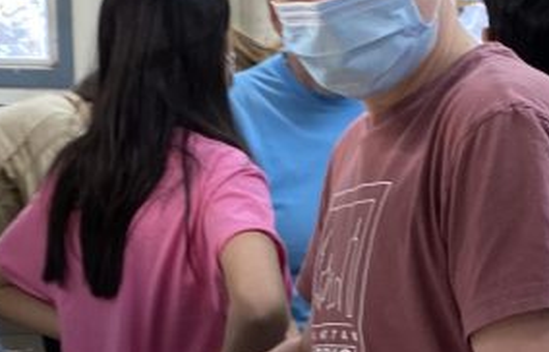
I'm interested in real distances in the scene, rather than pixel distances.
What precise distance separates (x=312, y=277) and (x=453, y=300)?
1.02 feet

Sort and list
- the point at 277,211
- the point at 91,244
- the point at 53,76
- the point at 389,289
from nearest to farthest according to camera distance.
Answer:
the point at 389,289, the point at 91,244, the point at 277,211, the point at 53,76

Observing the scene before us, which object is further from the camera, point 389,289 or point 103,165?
point 103,165

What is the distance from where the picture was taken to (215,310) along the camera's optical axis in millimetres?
1641

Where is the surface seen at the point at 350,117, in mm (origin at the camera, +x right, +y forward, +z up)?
(128, 2142, 98)

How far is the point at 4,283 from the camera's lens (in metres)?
1.89

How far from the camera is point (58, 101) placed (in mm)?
2541

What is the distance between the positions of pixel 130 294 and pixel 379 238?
25.7 inches

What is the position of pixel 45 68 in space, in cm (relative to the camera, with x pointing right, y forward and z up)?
(-111, 621, 52)

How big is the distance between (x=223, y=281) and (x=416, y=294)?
24.7 inches

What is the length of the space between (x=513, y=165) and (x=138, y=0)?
3.03ft

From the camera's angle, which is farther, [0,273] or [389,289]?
[0,273]

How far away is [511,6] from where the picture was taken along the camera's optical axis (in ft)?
5.27

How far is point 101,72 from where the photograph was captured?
1.79 meters

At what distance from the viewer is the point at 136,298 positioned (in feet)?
5.37

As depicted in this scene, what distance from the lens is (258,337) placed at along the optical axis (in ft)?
5.14

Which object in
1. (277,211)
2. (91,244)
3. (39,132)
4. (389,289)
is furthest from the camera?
(39,132)

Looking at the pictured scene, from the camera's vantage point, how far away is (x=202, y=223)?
5.31ft

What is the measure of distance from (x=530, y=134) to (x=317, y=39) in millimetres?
282

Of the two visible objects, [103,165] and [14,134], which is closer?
[103,165]

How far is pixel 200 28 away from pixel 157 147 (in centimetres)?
19

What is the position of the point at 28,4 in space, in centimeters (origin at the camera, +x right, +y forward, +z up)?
(-118, 615, 82)

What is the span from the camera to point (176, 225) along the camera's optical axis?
1619 mm
